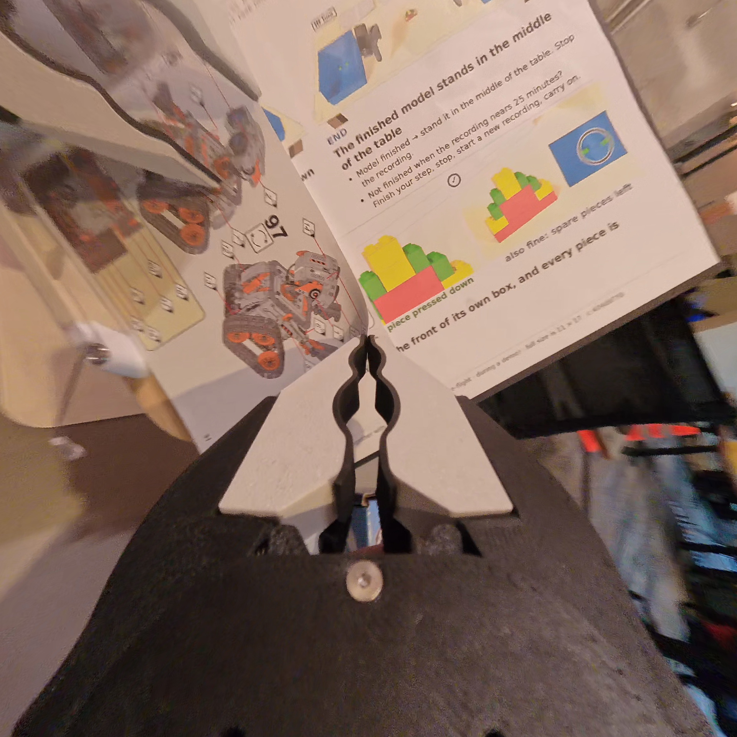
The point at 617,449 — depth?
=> 121 cm
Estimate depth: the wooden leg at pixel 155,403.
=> 18 cm
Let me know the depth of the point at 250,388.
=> 17 cm
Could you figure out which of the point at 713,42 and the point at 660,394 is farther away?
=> The point at 713,42
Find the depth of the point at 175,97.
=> 15 cm
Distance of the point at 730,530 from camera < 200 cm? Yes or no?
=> No
